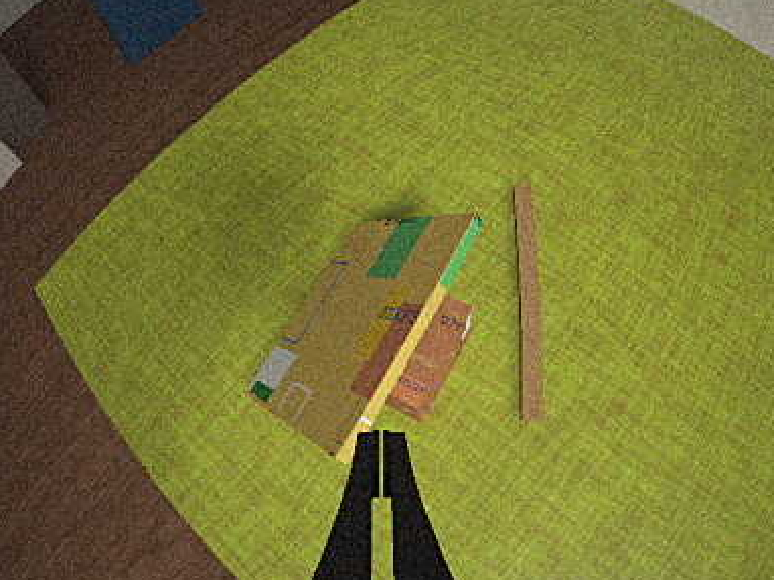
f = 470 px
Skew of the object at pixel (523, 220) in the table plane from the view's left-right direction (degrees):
85 deg
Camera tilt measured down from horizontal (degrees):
64 deg
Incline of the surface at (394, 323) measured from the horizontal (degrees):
38 deg
